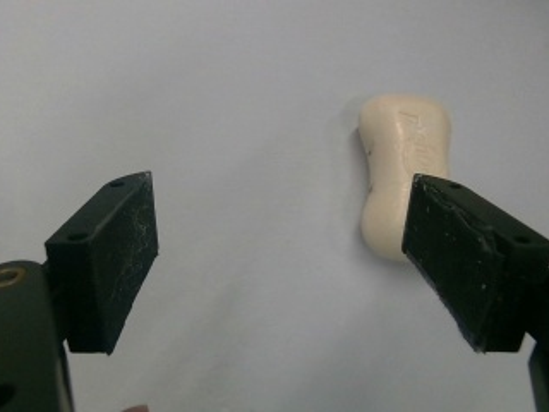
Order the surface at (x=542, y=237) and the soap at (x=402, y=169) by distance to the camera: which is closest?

The surface at (x=542, y=237)

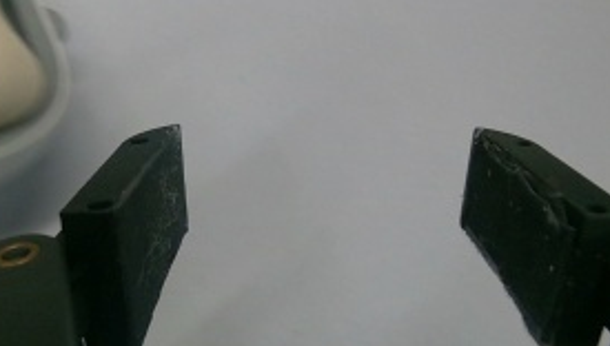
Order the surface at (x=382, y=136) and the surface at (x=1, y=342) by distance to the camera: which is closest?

The surface at (x=1, y=342)

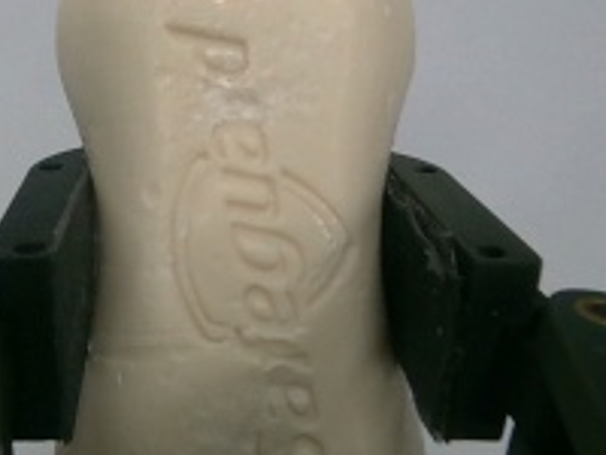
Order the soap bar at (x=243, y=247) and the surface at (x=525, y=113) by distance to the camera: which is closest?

The soap bar at (x=243, y=247)

